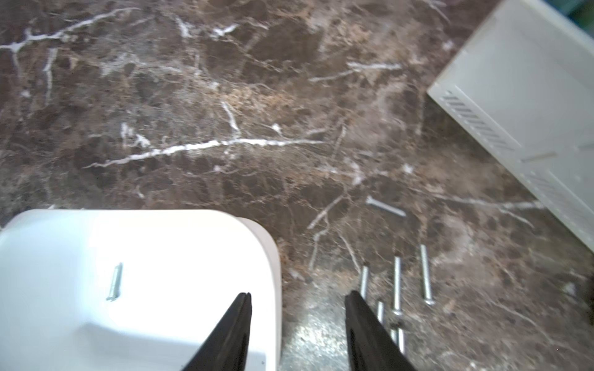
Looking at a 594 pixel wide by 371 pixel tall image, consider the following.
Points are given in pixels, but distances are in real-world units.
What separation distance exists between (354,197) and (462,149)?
9.6cm

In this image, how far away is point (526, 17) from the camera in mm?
96

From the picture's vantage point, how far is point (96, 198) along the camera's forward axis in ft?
0.78

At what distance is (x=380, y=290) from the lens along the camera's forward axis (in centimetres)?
17.9

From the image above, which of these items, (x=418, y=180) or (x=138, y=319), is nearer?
(x=418, y=180)

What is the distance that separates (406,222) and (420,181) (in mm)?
34

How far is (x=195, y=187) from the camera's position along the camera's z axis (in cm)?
21.6

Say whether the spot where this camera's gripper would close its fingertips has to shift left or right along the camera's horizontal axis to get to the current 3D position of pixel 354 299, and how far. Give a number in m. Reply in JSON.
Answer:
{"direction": "right", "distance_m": 0.025}

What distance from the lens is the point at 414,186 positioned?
0.18 m

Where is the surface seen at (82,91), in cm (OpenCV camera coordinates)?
(-25.7, -10.6, 25.1)

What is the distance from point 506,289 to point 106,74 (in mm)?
445

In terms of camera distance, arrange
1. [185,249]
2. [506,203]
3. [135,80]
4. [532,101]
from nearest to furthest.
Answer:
1. [532,101]
2. [506,203]
3. [185,249]
4. [135,80]

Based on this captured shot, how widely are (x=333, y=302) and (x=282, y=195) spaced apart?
0.10 m

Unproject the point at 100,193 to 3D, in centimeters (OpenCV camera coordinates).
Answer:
(-22.2, 0.8, 23.7)

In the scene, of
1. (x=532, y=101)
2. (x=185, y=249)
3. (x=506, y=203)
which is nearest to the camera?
(x=532, y=101)

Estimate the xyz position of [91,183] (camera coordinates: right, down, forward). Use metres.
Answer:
(-0.235, -0.003, 0.240)

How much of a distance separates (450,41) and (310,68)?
123 mm

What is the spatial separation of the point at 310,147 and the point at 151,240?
0.19m

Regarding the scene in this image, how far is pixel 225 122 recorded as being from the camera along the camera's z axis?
0.705 feet

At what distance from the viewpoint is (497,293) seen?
164 millimetres

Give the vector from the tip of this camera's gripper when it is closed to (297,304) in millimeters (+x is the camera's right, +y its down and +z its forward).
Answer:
(2, 50, 95)

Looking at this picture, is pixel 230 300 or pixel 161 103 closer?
pixel 230 300

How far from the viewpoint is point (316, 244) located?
0.626ft

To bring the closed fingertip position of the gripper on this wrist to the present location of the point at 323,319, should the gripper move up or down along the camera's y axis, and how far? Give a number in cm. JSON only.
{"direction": "down", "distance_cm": 6.0}

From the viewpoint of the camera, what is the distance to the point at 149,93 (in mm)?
234

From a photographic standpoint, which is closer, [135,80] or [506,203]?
[506,203]

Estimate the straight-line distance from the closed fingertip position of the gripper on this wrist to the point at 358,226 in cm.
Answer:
10.8
